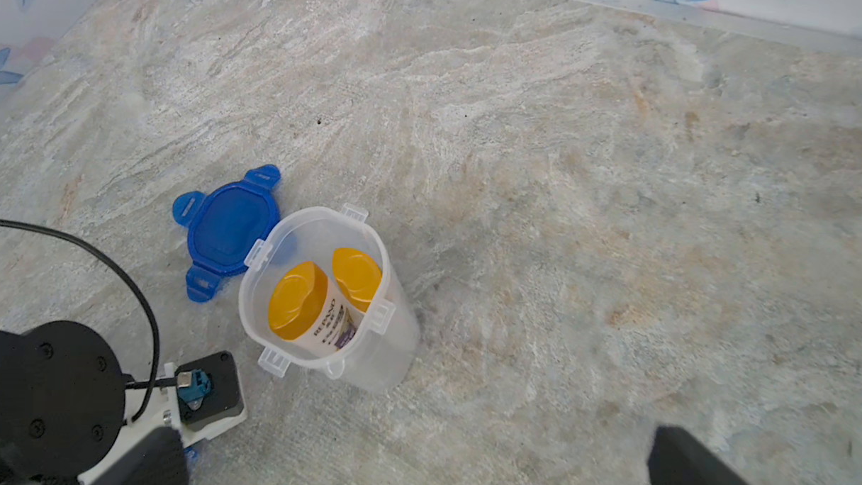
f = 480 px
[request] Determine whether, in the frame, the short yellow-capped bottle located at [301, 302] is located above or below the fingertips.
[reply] Above
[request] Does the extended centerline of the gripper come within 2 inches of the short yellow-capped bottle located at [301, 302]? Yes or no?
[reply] No
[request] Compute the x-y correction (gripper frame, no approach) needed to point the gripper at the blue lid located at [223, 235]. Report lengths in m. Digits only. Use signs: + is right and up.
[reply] [-0.187, -0.147]
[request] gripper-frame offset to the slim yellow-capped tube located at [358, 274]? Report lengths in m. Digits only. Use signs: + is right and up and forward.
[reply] [-0.041, -0.079, 0.159]
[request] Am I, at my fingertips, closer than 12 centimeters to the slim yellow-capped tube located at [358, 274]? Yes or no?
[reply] No
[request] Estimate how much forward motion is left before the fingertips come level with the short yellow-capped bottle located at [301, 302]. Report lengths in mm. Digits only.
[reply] 151
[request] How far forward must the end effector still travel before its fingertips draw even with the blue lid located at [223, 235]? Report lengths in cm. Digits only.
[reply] 30.3
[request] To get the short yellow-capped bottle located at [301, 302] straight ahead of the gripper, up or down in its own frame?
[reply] down
